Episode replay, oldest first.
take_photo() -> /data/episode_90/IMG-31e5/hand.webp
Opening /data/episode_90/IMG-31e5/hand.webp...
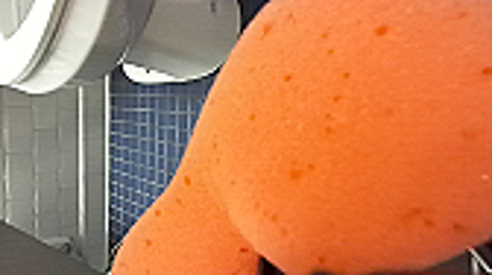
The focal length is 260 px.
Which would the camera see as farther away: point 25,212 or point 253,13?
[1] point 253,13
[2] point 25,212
2

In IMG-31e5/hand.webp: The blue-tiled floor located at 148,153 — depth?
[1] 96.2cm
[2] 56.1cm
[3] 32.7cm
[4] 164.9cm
1

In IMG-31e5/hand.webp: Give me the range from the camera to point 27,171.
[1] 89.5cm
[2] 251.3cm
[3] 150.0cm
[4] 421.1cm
1

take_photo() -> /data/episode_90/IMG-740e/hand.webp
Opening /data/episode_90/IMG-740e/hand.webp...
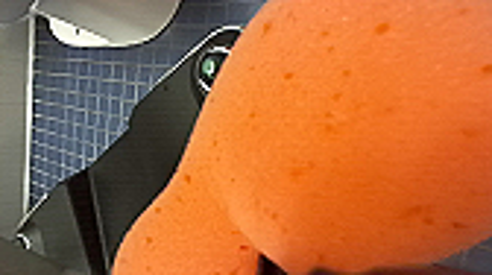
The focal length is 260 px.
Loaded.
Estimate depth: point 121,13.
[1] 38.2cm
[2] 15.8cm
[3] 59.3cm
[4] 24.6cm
3

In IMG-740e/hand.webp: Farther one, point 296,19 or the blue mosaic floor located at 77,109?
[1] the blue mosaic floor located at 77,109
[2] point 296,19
1

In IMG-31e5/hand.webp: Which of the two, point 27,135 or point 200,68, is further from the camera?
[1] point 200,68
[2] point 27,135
2

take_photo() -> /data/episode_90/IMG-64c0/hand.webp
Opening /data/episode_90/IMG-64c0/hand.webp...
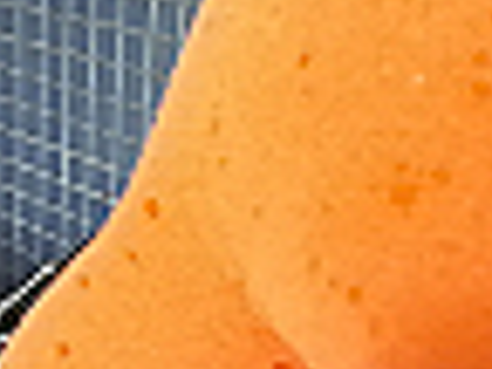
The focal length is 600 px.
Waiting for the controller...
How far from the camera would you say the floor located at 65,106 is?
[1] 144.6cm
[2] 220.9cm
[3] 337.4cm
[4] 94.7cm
4

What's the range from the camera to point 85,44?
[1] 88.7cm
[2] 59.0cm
1

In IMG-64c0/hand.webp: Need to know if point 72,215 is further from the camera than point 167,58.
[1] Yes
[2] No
1

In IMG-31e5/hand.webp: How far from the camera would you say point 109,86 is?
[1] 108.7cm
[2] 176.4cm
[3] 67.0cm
1

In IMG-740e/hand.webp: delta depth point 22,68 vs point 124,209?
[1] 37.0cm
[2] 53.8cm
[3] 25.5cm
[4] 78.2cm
2

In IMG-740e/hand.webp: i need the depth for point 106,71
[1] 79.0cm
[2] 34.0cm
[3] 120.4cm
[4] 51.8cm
1

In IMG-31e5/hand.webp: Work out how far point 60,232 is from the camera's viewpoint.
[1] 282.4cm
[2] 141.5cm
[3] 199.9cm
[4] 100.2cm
4

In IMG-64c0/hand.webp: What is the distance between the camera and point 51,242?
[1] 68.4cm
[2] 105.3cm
2

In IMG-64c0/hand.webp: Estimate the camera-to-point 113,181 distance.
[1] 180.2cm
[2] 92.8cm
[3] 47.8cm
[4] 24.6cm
2

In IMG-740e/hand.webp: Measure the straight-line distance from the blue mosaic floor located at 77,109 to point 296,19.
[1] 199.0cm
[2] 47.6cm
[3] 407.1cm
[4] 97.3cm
4

